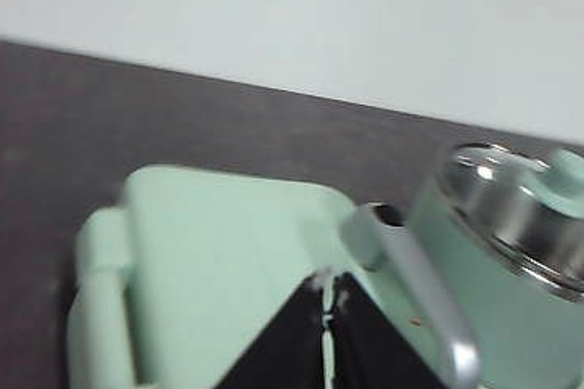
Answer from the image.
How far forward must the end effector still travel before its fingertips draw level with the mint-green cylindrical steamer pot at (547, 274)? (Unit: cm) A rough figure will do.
26 centimeters
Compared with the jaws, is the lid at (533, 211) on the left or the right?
right
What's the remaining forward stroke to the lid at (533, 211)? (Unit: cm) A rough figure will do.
32 centimeters
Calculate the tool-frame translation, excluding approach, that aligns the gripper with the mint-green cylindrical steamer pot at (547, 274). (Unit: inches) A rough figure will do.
5 inches to the right and 6 inches down
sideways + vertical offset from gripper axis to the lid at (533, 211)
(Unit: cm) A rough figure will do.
13 centimeters to the right and 15 centimeters down
